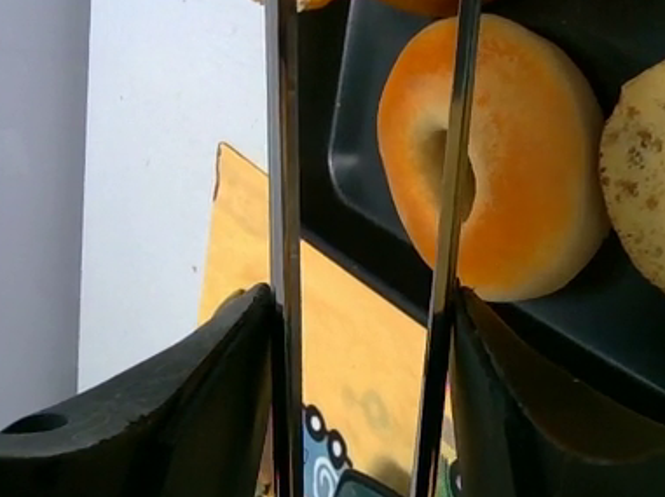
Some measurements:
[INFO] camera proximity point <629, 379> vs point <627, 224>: point <627, 224>
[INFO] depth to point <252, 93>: 39 cm
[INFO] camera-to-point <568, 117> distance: 19 cm
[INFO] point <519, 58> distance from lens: 19 cm
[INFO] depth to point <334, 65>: 32 cm
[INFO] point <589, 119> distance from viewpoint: 19 cm
